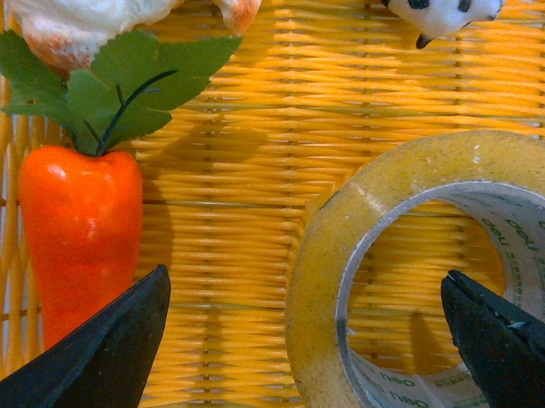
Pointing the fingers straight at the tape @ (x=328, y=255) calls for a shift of 0.3 inches to the right and 0.4 inches up.
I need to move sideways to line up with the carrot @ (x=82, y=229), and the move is 2.8 inches to the left.
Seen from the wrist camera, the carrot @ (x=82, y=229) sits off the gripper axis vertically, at 0.3 inches up.
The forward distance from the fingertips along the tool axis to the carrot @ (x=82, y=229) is 0.6 inches.
